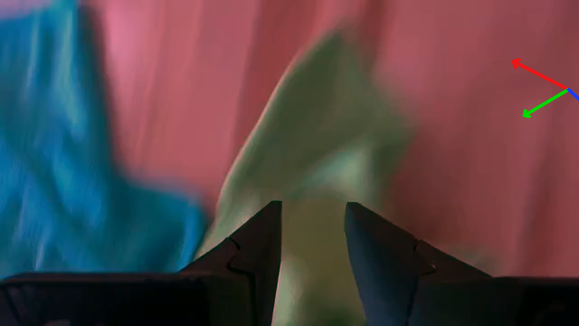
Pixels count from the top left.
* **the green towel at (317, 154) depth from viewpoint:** 17 cm
